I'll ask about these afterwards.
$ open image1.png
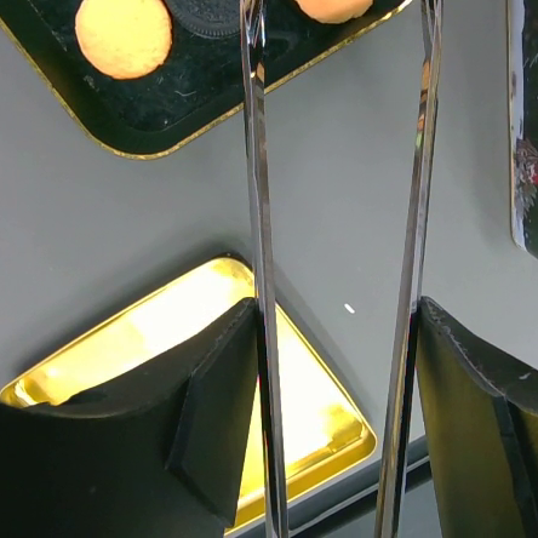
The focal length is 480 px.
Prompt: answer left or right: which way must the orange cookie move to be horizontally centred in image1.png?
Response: Right.

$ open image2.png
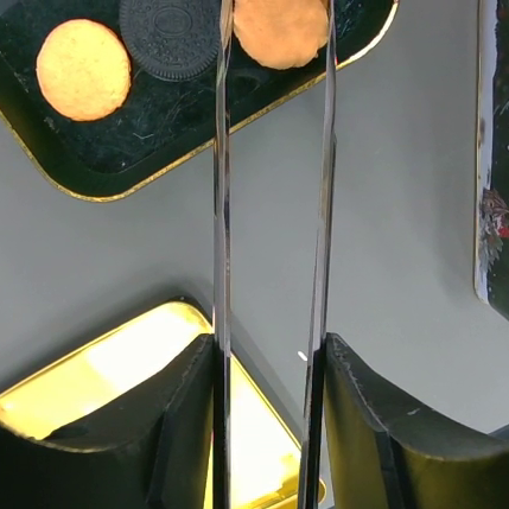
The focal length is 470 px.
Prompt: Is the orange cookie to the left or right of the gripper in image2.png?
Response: Left.

